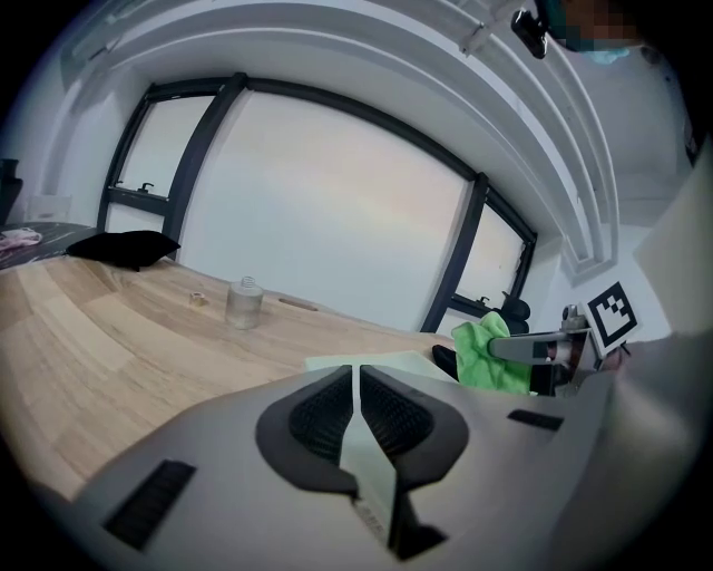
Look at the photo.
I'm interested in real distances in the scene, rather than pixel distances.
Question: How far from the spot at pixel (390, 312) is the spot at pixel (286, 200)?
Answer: Somewhere around 85.0 centimeters.

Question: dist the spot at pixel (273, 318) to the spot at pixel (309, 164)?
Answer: I get 78.5 centimeters.

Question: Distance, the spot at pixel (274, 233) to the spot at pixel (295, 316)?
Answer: They're about 56.3 centimeters apart.

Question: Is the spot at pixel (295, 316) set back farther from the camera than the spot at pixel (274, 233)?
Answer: nope

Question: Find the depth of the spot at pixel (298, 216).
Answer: Its depth is about 78.7 centimeters.

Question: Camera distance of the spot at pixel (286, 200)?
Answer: I'd estimate 75.9 centimeters.

